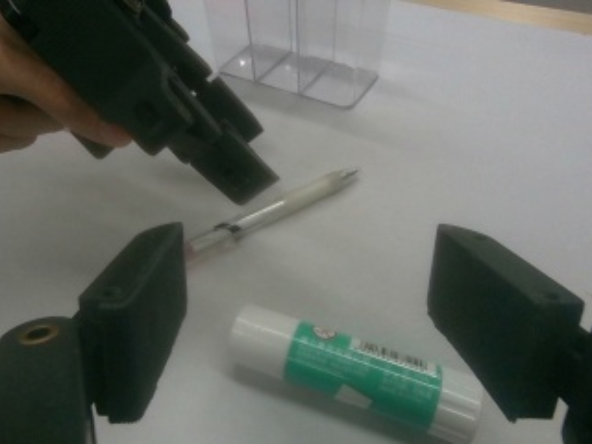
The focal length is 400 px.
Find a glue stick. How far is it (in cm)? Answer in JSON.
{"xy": [370, 376], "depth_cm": 14.7}
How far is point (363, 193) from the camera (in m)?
0.24
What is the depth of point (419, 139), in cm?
27.2
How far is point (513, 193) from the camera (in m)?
0.23
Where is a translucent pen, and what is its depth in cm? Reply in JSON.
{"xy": [219, 239], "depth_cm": 22.2}
